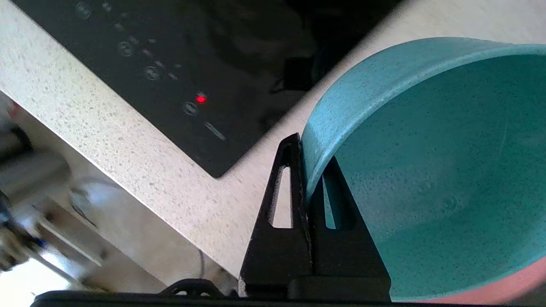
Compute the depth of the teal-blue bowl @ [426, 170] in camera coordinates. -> About 17.6 cm from the camera.
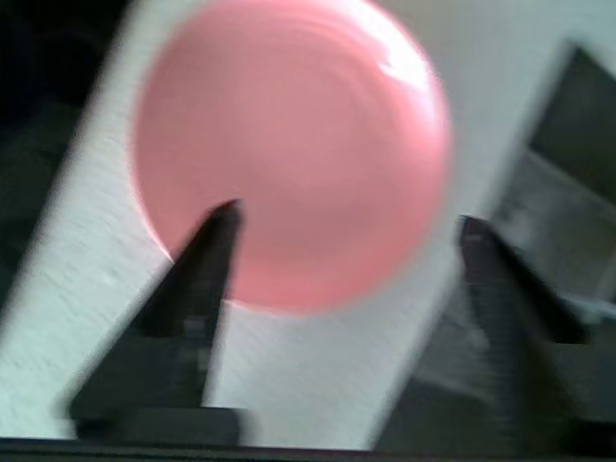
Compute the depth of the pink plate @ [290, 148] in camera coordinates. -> About 27.1 cm from the camera.
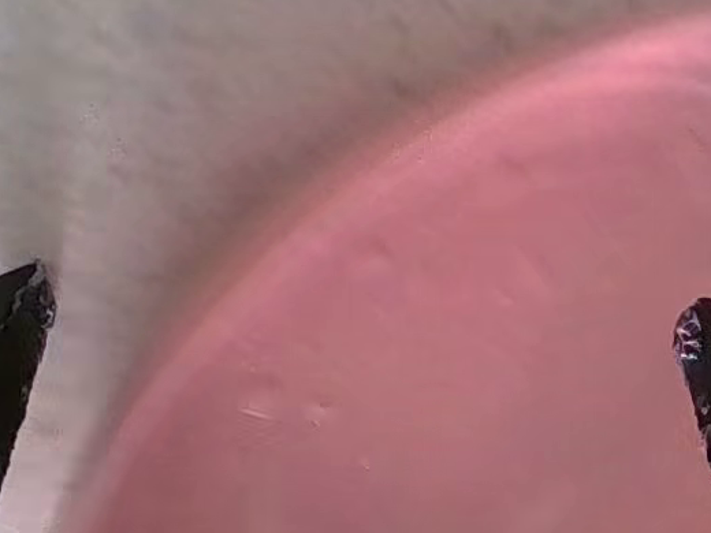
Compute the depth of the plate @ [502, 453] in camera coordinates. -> About 18.4 cm from the camera.
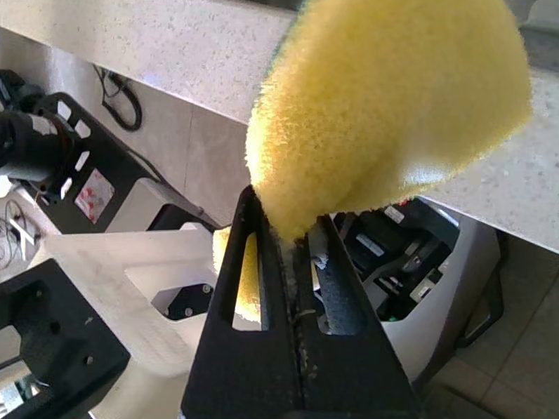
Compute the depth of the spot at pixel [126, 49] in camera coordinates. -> About 48.2 cm from the camera.
